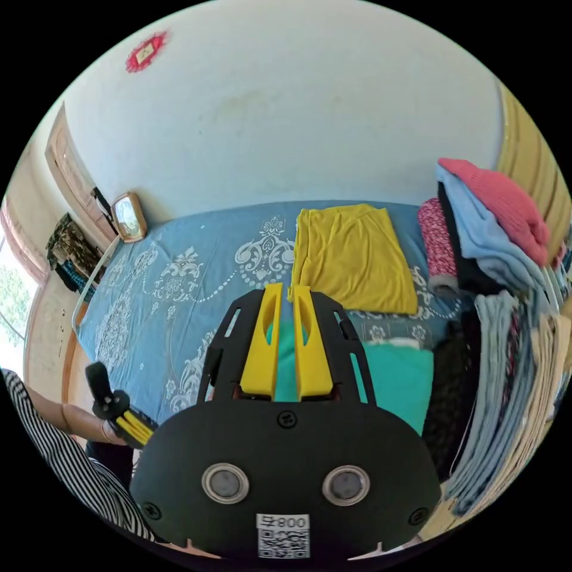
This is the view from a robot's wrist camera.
Report the depth value at the spot at <205, 285>. The spot at <205, 285> sits about 634 mm away.
For my depth test, please say which of the spot at <226, 259> and the spot at <377, 313> is the farther object. The spot at <226, 259> is farther.
Depth to the spot at <402, 260>, please. Roughly 494 mm.
please estimate depth for the spot at <413, 236> 569 mm.
What's the length of the vector from the spot at <413, 236> to the spot at <402, 260>? About 198 mm apart.
